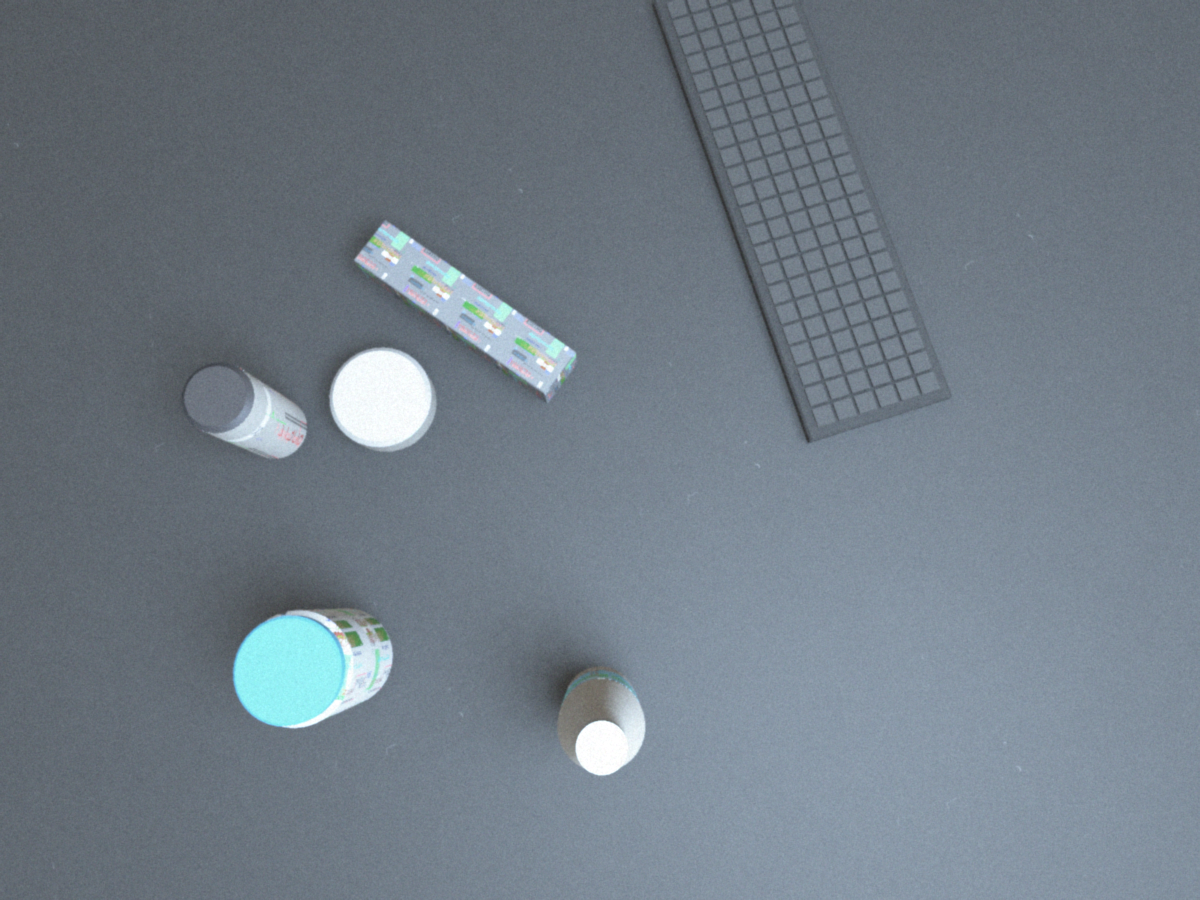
1. In terms of depth, which comes first from the camera: the bottle seen at 601,720 or the can seen at 243,411? Tell me briefly.
Pretty sure it's the bottle.
2. Distance of the surface at 214,152 from the lens (mm)? Tell me briefly.
It's roughly 847 mm from the lens.
3. Given 2000 mm, is the box seen at 466,311 nearer the camera than that? (yes/no)
yes
4. Quick one: depth of the surface at 277,320 (mm)? Tell me briefly.
Roughly 822 mm from the viewpoint.
